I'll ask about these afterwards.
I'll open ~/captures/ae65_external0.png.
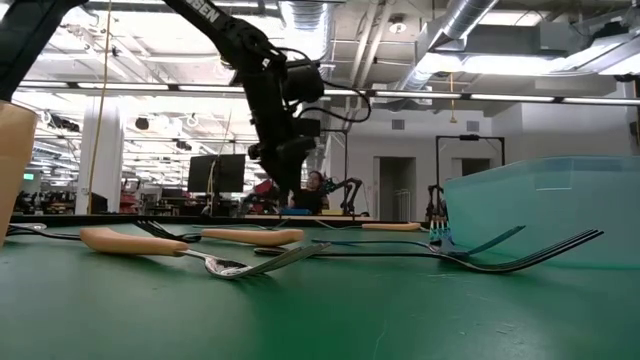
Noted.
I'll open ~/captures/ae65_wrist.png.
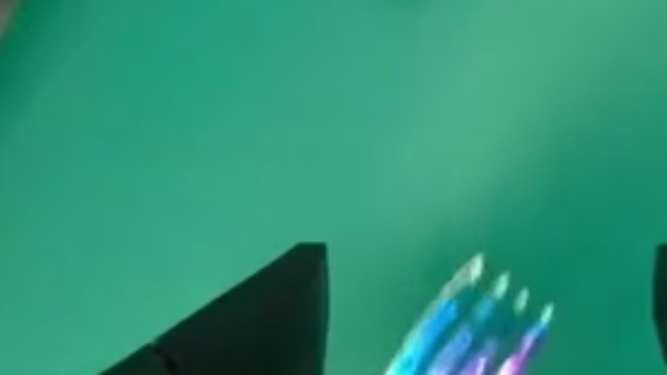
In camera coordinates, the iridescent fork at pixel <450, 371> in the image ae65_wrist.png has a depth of 6.8 in.
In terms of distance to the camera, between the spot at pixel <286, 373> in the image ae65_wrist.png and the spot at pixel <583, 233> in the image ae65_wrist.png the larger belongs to the spot at pixel <583, 233> in the image ae65_wrist.png.
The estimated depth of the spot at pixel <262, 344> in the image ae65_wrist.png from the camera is 3.1 in.
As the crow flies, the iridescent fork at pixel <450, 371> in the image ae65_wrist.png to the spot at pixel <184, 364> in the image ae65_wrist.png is 4.3 in.
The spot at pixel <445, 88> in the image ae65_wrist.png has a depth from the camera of 6.8 in.
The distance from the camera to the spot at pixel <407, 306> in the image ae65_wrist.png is 6.9 in.
